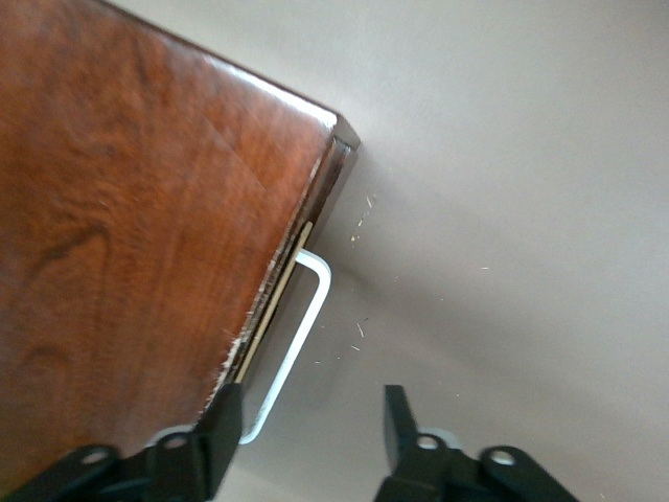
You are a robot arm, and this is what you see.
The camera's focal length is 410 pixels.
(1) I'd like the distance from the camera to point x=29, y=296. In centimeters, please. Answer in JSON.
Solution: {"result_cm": 25}
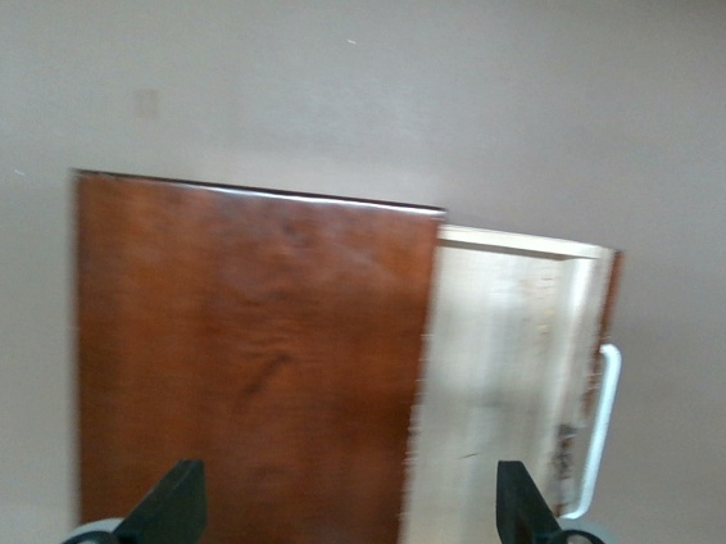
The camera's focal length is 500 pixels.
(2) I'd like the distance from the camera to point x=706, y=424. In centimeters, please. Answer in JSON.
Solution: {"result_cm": 55}
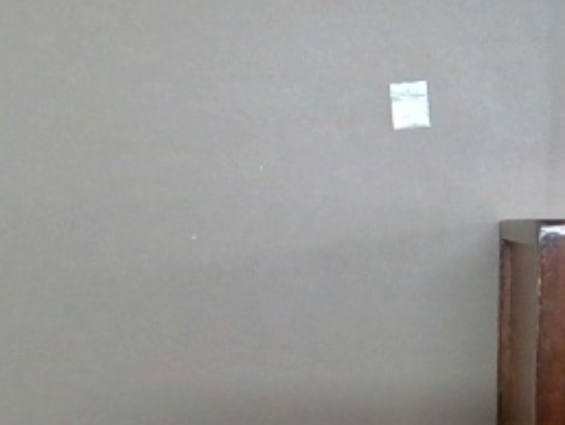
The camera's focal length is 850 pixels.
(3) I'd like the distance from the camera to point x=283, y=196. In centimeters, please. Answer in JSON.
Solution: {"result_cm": 57}
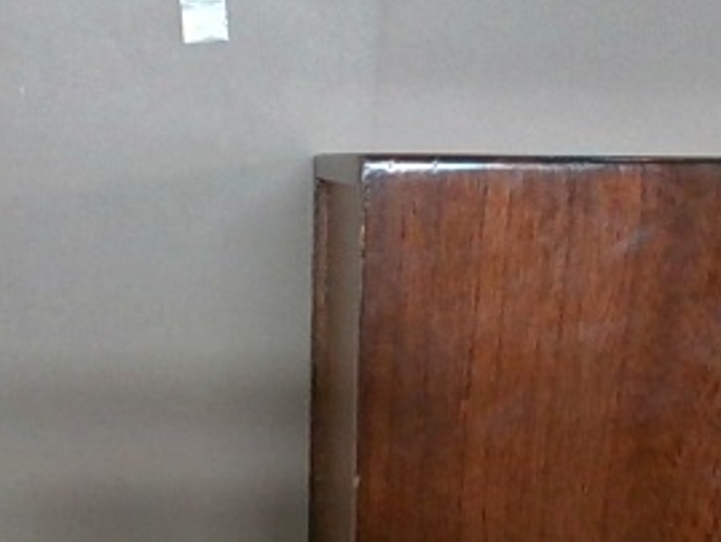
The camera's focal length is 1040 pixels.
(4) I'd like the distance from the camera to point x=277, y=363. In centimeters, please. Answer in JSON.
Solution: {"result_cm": 57}
